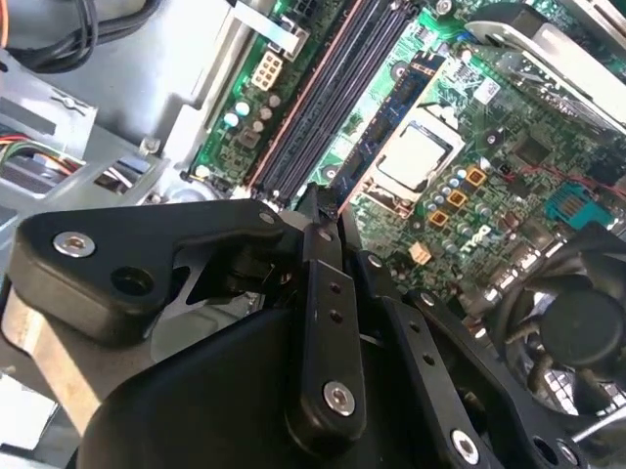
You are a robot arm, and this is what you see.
point (31, 105) depth estimate: 192 mm
camera depth of point (240, 333): 76 mm
point (325, 273) z distance from camera: 97 mm
lens-to-point (536, 106) distance: 240 mm
farther from lens, point (257, 374) or point (620, 216): point (620, 216)
point (620, 216) ↔ point (240, 333) distance: 265 mm
